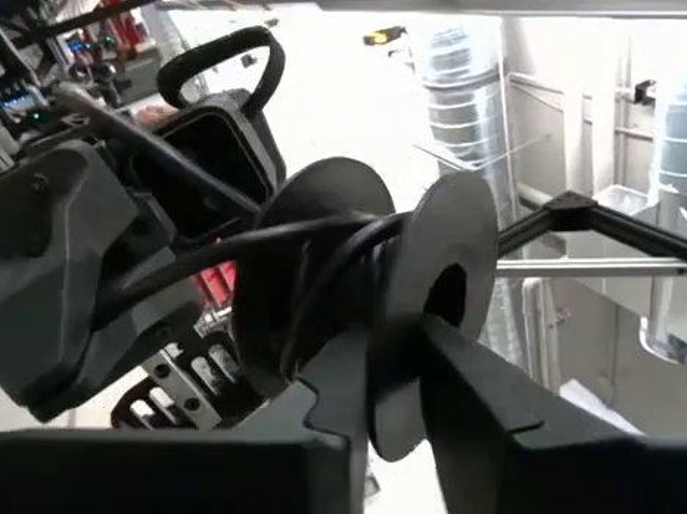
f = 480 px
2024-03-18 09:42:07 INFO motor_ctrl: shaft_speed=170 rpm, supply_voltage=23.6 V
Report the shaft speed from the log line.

170 rpm

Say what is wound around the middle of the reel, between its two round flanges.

a black cable

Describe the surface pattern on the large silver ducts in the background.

ridged bands around them

How much lateral travel brings the tool tip in line with the black spool at <357, 264>, in centimeters? Just the number. Count right as positive.

-0.7

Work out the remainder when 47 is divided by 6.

5

How far is the black spool at <357, 264> in front of your fingers, counting only the gripper's forward direction, in centimeters? Just the number.

0.8

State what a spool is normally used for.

winding and storing cable or thread

